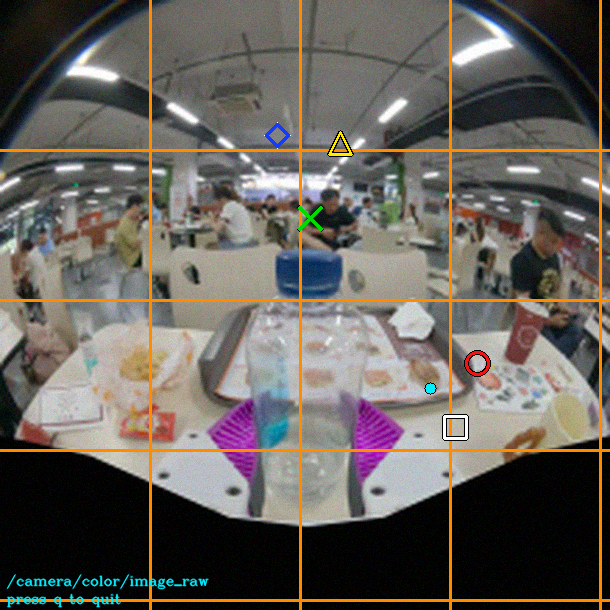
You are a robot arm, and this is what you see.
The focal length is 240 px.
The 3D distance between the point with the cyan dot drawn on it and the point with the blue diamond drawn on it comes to 7.12 m.
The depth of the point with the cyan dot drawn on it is 0.31 m.
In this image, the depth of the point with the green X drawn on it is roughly 2.43 m.
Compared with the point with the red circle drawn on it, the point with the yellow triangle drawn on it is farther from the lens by 5.63 m.
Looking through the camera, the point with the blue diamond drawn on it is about 5.47 m away.
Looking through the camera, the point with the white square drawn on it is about 0.24 m away.
